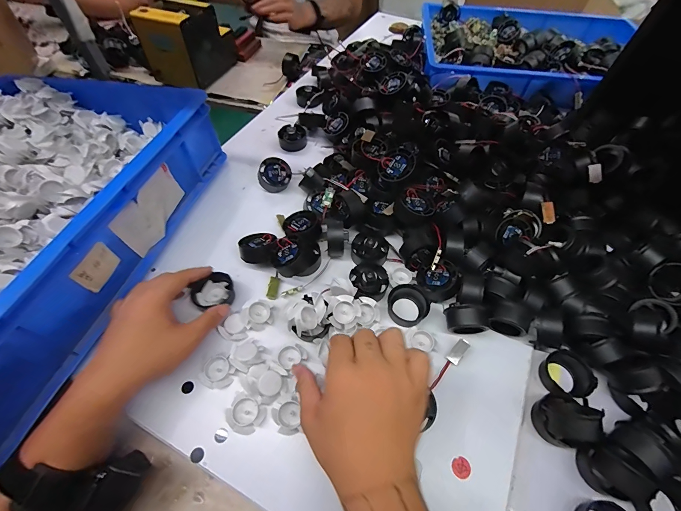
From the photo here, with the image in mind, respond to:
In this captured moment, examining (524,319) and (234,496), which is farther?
(524,319)

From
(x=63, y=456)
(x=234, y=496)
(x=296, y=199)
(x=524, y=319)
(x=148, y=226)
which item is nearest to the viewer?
(x=63, y=456)

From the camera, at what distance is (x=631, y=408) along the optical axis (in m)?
0.355

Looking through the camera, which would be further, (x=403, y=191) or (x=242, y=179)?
(x=242, y=179)

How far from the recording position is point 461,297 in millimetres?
404

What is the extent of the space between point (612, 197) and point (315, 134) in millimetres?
520

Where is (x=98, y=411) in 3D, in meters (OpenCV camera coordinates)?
(-0.215, 0.139, 0.283)

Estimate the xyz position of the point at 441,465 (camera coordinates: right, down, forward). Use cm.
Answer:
(10.6, 21.9, 33.2)

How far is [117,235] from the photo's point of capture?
39.6 centimetres

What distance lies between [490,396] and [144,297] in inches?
15.86

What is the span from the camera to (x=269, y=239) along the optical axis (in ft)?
1.492

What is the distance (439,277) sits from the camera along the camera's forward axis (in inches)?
16.65

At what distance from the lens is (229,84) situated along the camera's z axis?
0.789m

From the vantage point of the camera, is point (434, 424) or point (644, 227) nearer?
point (434, 424)

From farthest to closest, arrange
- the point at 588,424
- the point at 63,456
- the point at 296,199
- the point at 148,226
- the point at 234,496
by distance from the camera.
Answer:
the point at 296,199 → the point at 148,226 → the point at 234,496 → the point at 588,424 → the point at 63,456

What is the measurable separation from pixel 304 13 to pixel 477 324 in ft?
2.949

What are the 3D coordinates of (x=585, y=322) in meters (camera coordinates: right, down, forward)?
(0.297, 0.081, 0.386)

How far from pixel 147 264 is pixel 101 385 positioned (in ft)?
0.644

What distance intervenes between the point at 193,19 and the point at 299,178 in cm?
47.1

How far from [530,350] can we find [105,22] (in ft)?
4.475

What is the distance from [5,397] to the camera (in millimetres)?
311

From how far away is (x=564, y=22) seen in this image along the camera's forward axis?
2.833 feet

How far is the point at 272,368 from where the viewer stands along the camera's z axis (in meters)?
0.364
